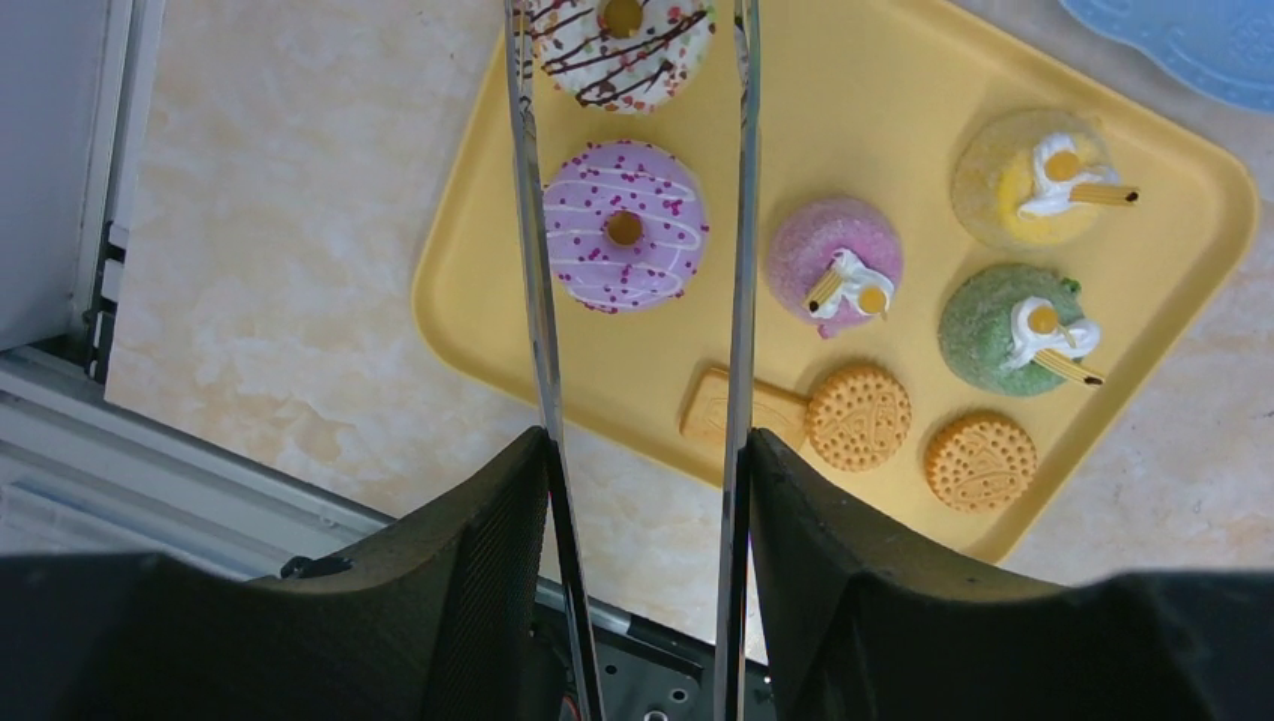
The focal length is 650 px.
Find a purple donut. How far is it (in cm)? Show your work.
Position in the image: (625, 218)
Edges: (618, 142), (636, 310)
Apparent size = √((636 - 618)² + (310 - 142)²) = 169 px
Actual size ≈ 6.5 cm
Distance = focal length · actual size / apparent size = 650 · 6.5 / 169 = 25.0 cm
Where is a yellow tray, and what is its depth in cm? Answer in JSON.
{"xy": [891, 71], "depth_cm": 25.6}
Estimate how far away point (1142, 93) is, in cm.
25.3
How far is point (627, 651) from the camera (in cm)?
35.1
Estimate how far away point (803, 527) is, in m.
0.09
